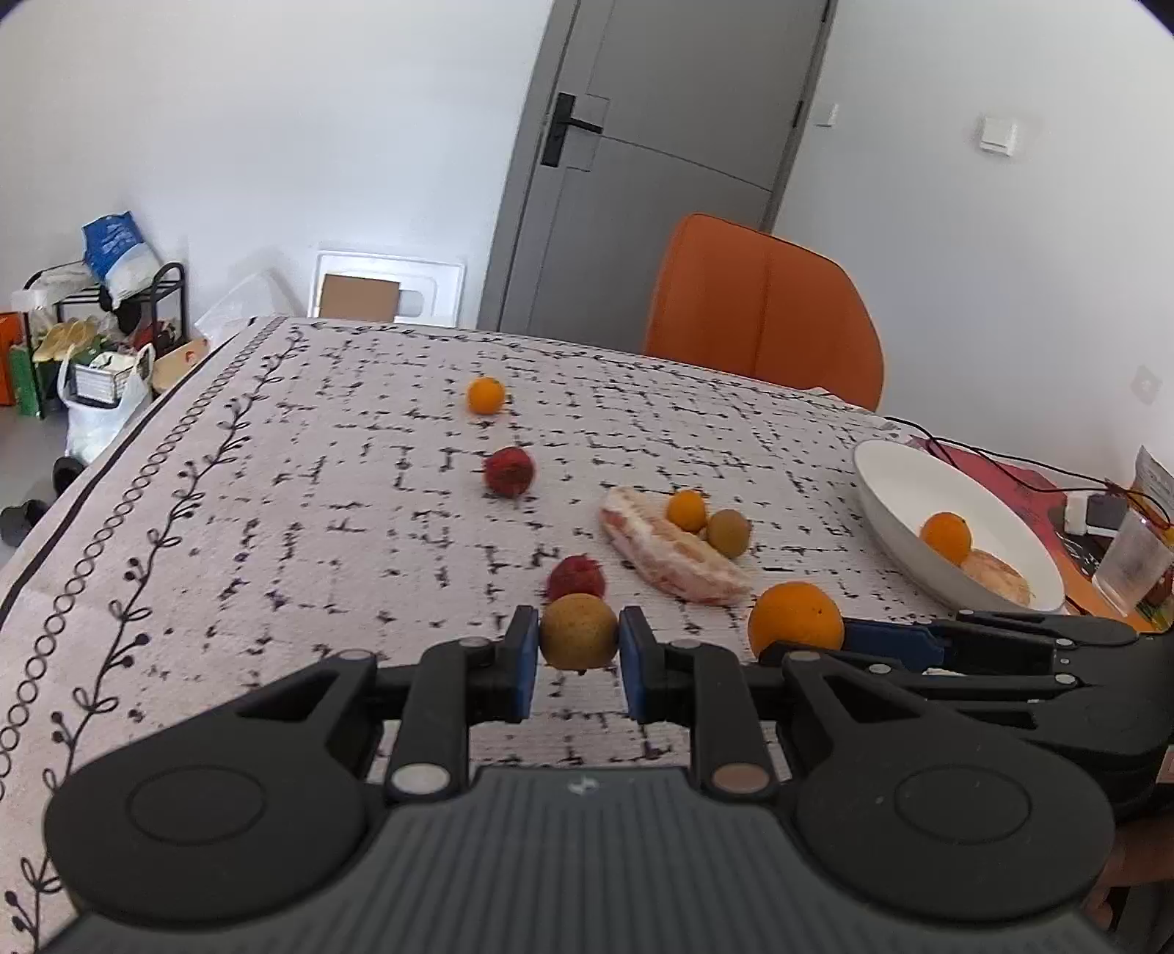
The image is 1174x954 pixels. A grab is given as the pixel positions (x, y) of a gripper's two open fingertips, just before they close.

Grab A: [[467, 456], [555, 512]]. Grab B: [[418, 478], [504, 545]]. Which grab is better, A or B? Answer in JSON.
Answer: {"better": "A", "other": "misses"}

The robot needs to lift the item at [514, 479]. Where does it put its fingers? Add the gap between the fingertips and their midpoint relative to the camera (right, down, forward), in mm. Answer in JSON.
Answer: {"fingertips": [[464, 482], [547, 488]], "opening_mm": 43, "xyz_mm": [-39, -2, 276]}

